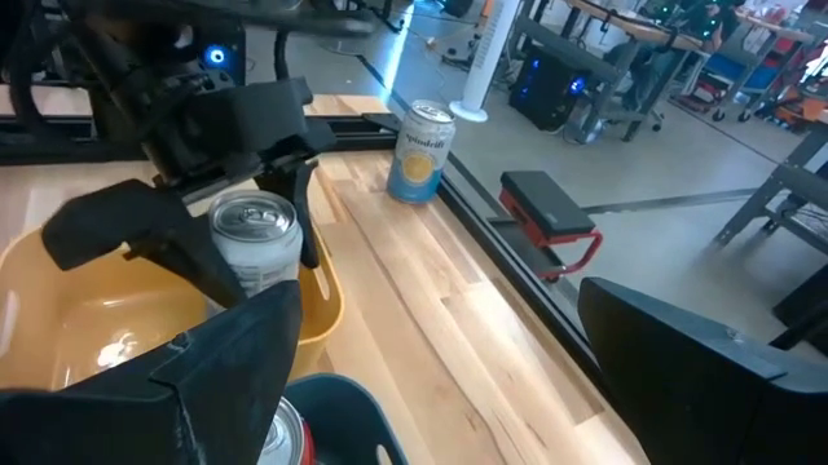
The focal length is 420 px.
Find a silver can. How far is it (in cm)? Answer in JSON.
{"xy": [256, 230], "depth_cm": 27.0}
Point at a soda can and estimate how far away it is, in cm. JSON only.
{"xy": [427, 133], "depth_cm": 48.7}
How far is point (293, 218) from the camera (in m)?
0.29
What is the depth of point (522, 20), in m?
3.53
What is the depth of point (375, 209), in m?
0.53
